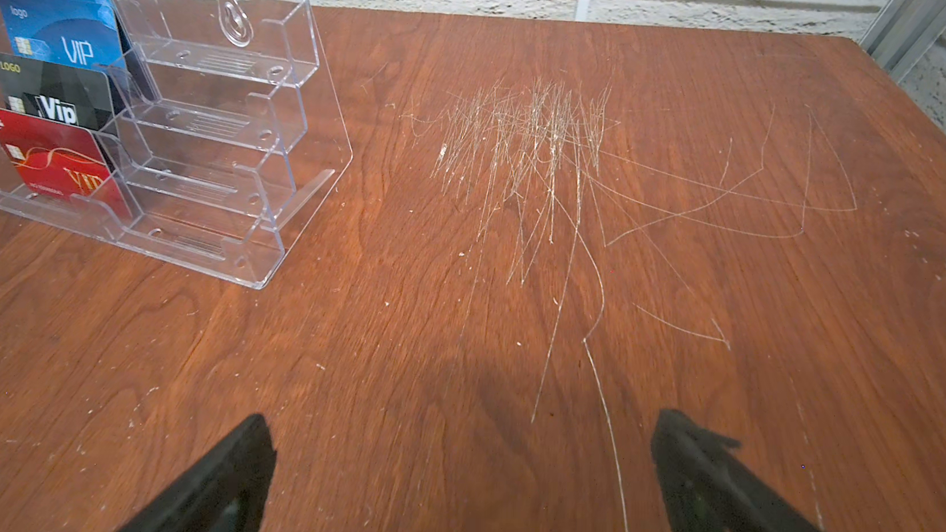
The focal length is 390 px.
How much do I need to move up or down, in my own frame, to center the gripper on the credit card at (63, 94)? Tell me briefly.

5 cm up.

Which way is the credit card at (63, 94), left or right of the gripper jaws? Tell me briefly.

Looks like left.

How far to go forward till I'm level with the credit card at (63, 94)? Tell me briefly.

About 15 cm, forward only.

